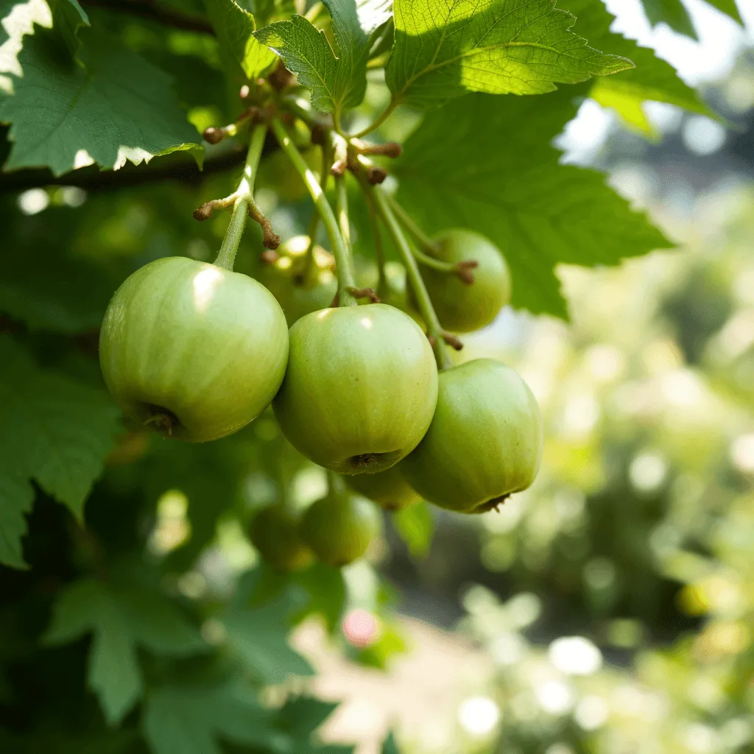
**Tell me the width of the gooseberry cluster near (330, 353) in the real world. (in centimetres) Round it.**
About 6 centimetres.

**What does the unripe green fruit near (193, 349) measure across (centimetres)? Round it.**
2 centimetres, roughly.

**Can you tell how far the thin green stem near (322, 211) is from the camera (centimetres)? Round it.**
Estimated at 15 centimetres.

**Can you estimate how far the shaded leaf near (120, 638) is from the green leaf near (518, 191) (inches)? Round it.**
It comes to 5 inches.

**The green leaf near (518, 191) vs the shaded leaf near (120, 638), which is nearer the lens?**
Pretty sure it's the green leaf.

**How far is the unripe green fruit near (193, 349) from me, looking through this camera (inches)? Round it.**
The depth is 5 inches.

